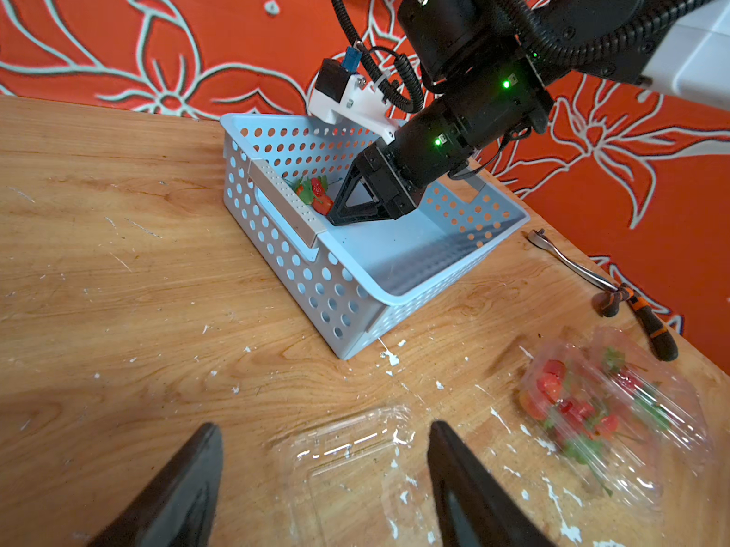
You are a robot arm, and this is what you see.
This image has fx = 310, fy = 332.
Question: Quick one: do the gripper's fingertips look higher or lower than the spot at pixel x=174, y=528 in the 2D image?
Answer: The gripper's fingertips are higher in the 2D image.

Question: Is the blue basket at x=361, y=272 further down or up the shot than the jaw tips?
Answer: The blue basket at x=361, y=272 is further up in the shot.

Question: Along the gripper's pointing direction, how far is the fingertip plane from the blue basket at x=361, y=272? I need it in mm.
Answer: Looks like 105 millimeters.

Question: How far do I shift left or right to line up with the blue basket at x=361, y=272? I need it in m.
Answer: Around 0.023 meters right.

